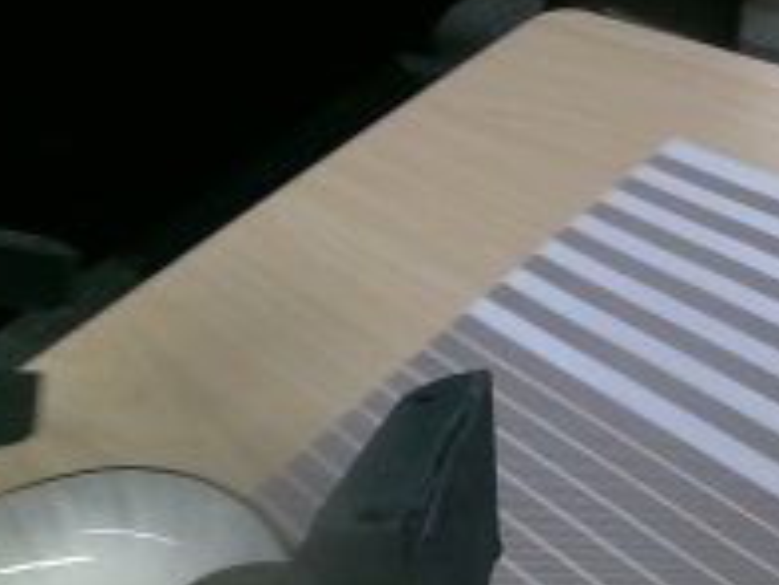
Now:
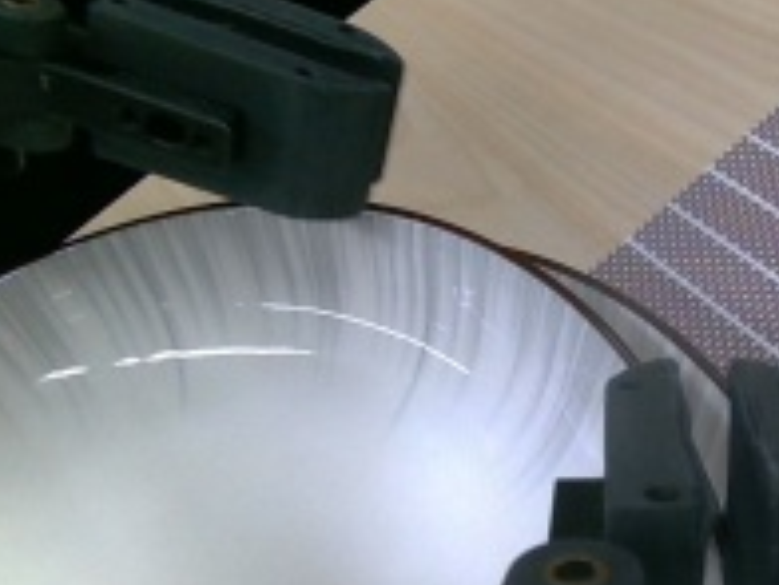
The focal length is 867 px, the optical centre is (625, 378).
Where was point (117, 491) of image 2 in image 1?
out of view
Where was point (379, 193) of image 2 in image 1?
[124, 437]
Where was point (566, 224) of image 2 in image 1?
[245, 460]
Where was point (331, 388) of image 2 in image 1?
[84, 567]
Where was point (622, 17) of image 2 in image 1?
[294, 323]
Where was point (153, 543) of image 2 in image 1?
out of view
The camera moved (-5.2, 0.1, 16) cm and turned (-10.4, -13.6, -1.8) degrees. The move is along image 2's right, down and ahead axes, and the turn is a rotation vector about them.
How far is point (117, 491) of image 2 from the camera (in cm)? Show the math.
Same point in image 1: out of view, so can't triangulate
Depth by eye: about 17.4 cm
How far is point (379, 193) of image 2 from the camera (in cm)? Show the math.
Same point in image 1: (124, 437)
Lens distortion: small
Corrected for the turn = (124, 437) rotated by (10.4, 13.6, 1.8) degrees = (369, 269)
Shift in y = 269 - 193 = 76 px
Pixels from centre = 269 - 378 = -109 px
Depth = (focal length * move down - pixels from centre * move ahead) / shift = (867 * 0.1 - (-109) * 16) / 76 = (86.7 - (-1744)) / 76 = 1830.7 / 76 = 24.1 cm
